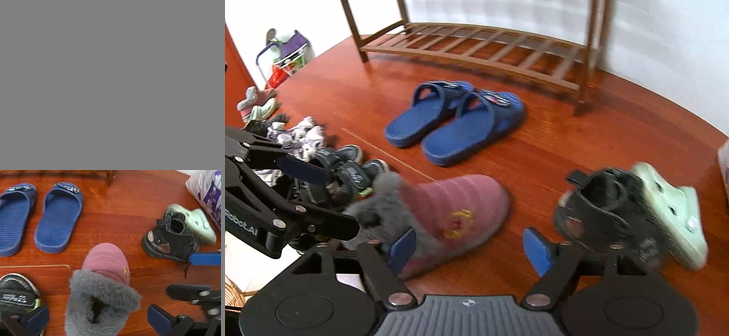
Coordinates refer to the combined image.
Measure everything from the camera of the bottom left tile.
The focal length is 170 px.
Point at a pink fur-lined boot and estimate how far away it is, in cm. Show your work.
Pixel: (102, 298)
Edges: (70, 277), (125, 322)
Span in the image = sqrt((125 - 70)^2 + (322 - 277)^2) = 71 px
True span: about 8.5 cm
Depth = focal length * true span / span in the image = 170 * 8.5 / 71 = 20.4 cm
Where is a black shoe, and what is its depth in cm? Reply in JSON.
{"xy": [168, 239], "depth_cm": 30.9}
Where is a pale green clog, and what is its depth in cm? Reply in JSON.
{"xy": [197, 223], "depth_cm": 36.0}
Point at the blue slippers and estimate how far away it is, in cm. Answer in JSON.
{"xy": [56, 220], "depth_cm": 32.7}
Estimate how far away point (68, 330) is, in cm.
18.1
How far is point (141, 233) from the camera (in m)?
0.39
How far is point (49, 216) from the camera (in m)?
0.32
